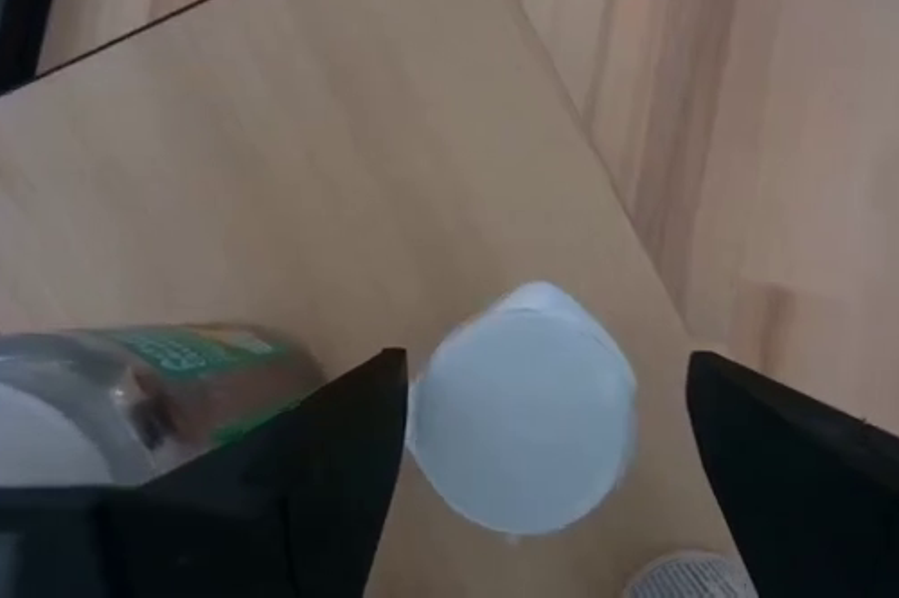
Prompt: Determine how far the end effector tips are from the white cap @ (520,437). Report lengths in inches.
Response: 0.5 in

